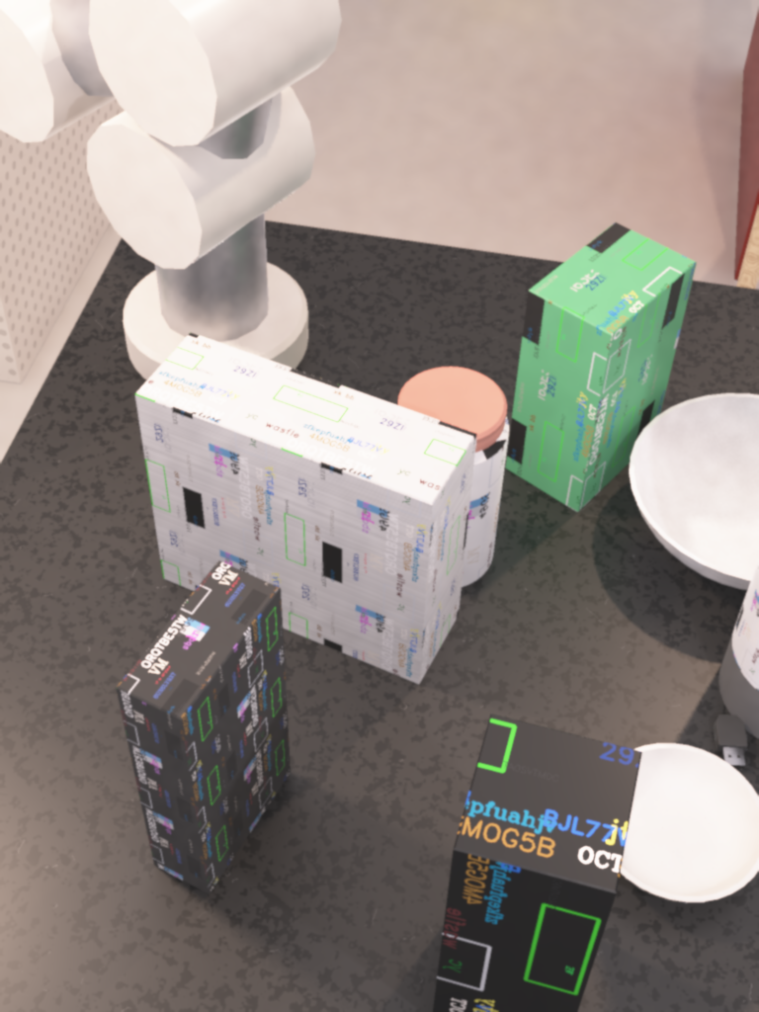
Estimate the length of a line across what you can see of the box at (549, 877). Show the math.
Real size ≈ 6.9 cm
Edges: (452, 860), (616, 890)
Size in the image = sqrt((616 - 452)^2 + (890 - 860)^2) = 167 px
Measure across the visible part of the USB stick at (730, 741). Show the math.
Real size ≈ 1.9 cm
Edges: (715, 741), (746, 741)
Size in the image = 746 - 715 = 31 px
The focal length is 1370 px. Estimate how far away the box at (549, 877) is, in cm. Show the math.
Depth = focal length * real size / size in the image = 1370 * 6.9 / 167 = 56.6 cm
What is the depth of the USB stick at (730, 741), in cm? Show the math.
Depth = focal length * real size / size in the image = 1370 * 1.9 / 31 = 84.0 cm
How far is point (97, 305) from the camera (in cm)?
108.6
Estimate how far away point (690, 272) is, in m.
0.878
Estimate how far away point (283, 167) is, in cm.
92.7
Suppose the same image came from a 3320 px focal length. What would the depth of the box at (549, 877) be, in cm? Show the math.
Depth = focal length * real size / size in the image = 3320 * 6.9 / 167 = 137.2 cm
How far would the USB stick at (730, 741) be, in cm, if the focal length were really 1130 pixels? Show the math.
Depth = focal length * real size / size in the image = 1130 * 1.9 / 31 = 69.3 cm
